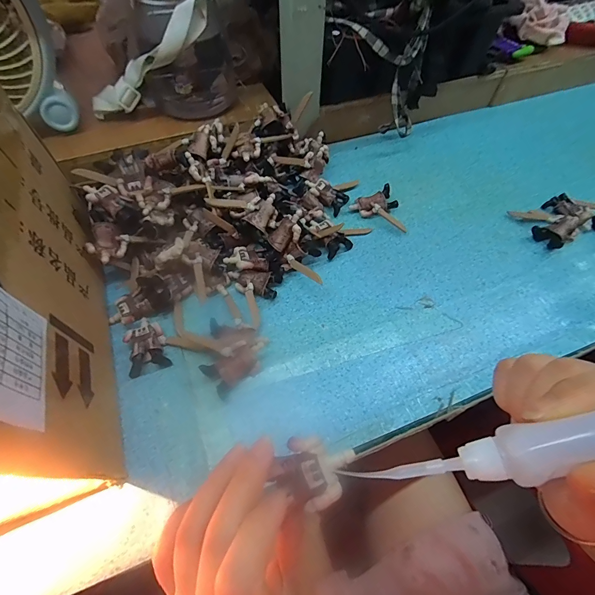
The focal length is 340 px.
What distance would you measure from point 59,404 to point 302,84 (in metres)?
0.437

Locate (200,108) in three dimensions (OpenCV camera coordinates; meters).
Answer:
(-0.135, -0.264, 0.469)

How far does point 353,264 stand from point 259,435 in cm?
22.0

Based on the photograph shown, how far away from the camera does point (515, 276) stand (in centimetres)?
40.1

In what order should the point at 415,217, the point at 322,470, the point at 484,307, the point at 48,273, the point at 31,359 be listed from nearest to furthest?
1. the point at 322,470
2. the point at 31,359
3. the point at 48,273
4. the point at 484,307
5. the point at 415,217

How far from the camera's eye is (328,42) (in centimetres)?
39.9

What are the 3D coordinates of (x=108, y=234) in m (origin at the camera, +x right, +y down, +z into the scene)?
(-0.197, -0.066, 0.349)

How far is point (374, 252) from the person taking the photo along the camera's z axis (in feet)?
1.375

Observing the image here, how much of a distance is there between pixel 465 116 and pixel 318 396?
0.560 meters

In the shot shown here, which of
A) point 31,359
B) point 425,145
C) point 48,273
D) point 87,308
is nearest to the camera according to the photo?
point 31,359

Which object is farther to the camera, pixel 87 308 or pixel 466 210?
pixel 466 210

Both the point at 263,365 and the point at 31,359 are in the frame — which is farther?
the point at 263,365

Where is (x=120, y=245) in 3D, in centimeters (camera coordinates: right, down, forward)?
(-18.7, -5.5, 35.4)

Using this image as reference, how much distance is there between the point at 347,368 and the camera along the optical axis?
337 mm

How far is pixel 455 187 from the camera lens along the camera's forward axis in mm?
487

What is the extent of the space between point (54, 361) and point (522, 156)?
0.657 meters

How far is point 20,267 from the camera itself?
0.225m

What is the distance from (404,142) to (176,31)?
35.1 cm

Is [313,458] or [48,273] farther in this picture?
[48,273]

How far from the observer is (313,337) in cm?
35.4

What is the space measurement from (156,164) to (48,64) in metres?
0.177

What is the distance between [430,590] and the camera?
0.389 metres

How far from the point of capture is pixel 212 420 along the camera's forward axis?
1.011ft
